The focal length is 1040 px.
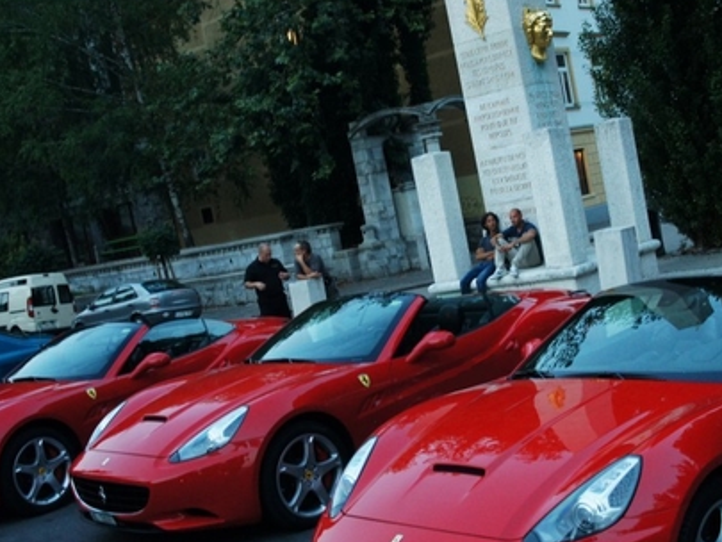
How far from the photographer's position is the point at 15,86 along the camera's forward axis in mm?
33472

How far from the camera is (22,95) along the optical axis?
32.9 metres

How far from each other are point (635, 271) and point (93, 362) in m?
6.97

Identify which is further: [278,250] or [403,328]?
[278,250]

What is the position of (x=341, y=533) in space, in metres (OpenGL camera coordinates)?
(-0.08, -1.05, -4.14)

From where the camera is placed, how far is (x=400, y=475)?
4313mm

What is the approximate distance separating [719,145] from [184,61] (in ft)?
62.0

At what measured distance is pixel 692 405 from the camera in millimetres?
4201

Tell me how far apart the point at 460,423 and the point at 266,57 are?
24053mm

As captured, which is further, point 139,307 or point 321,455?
point 139,307

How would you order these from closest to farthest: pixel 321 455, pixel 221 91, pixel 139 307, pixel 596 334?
pixel 596 334 → pixel 321 455 → pixel 139 307 → pixel 221 91

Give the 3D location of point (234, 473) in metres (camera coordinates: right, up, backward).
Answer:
(-0.71, -1.14, -5.88)

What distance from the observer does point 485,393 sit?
507 cm

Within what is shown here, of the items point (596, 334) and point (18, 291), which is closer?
point (596, 334)

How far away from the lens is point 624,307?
5.36 meters

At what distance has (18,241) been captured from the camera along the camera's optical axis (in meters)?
40.4

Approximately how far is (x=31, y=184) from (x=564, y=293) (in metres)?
30.5

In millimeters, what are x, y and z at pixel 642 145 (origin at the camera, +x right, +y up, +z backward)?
(5008, 2236, -18333)

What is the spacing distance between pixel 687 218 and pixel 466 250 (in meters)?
5.27

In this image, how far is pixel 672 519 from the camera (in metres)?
3.65

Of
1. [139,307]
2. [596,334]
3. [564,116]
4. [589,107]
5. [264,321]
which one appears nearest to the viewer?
[596,334]

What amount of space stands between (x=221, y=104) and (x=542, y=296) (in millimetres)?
23218

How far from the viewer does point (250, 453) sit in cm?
593
